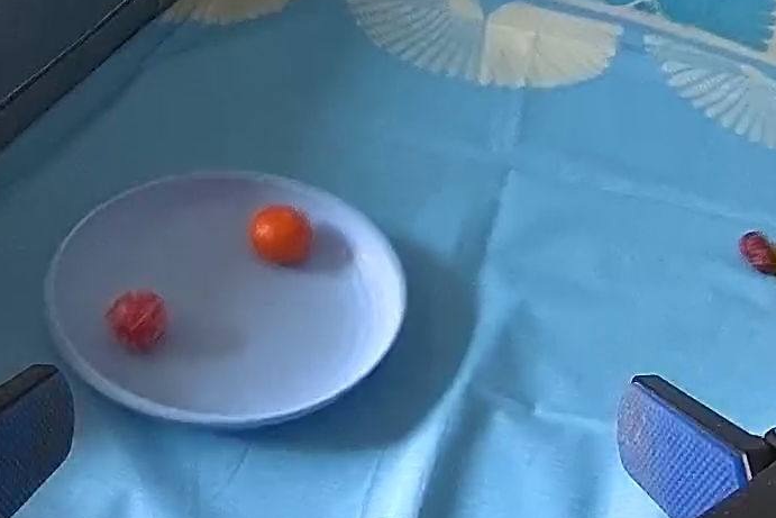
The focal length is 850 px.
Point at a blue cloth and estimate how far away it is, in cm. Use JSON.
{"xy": [568, 225], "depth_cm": 55.2}
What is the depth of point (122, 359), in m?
0.418
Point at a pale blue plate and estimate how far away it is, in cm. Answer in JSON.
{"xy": [263, 342], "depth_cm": 44.5}
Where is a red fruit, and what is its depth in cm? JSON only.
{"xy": [138, 317], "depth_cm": 42.1}
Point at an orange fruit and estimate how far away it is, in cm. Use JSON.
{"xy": [282, 235], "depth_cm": 48.8}
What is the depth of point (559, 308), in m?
0.487
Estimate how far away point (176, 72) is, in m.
0.659
